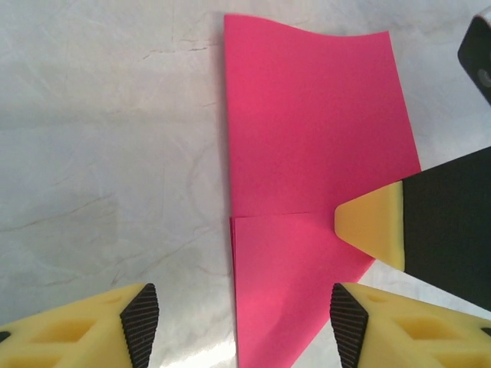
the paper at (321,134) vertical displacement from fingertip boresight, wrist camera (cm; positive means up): +2.4
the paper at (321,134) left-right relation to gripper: right
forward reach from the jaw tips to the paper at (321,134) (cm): 9.5
